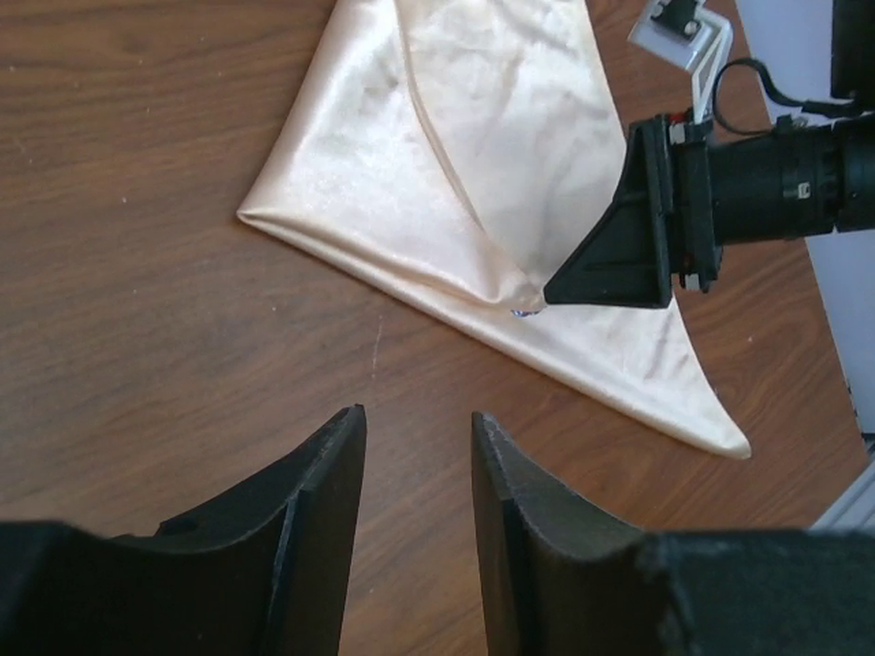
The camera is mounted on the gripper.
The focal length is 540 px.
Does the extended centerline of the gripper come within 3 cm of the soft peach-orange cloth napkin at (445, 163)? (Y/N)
N.
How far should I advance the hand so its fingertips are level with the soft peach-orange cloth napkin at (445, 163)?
0.254 m.
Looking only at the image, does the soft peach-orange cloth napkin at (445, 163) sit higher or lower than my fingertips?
Higher.
